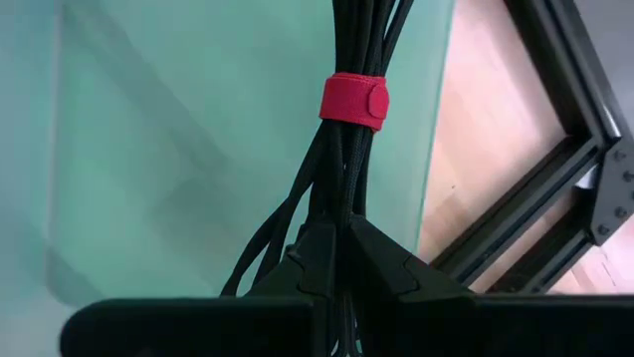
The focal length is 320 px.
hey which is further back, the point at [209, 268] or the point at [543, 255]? the point at [543, 255]
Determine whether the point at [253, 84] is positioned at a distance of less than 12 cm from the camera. no
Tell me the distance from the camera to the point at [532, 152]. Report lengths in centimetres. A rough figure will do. 25 cm
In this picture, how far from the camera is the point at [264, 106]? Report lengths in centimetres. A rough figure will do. 19 cm
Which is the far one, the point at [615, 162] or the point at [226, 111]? the point at [615, 162]
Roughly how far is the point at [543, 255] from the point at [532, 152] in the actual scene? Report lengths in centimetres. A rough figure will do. 8 cm
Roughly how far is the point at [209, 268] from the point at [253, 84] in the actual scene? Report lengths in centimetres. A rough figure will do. 11 cm
